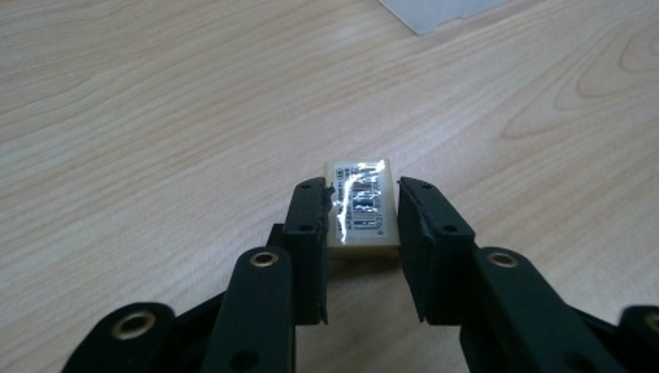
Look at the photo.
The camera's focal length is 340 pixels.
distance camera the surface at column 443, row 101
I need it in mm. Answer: roughly 148mm
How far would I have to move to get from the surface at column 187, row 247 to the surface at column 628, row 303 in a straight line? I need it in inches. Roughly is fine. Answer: roughly 6in
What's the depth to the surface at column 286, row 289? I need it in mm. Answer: roughly 60mm
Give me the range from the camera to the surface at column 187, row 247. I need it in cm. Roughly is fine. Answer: roughly 12cm
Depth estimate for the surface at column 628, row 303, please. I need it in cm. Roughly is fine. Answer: roughly 10cm
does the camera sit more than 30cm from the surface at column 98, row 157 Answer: no
